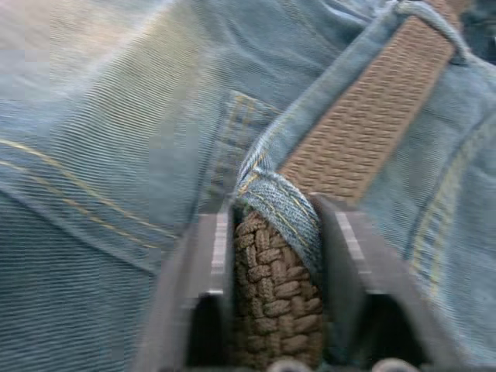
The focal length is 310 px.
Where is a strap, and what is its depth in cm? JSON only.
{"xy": [338, 159], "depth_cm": 10.7}
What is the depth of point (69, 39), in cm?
11.9
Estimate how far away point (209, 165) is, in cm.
11.3
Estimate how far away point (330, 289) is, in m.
0.069
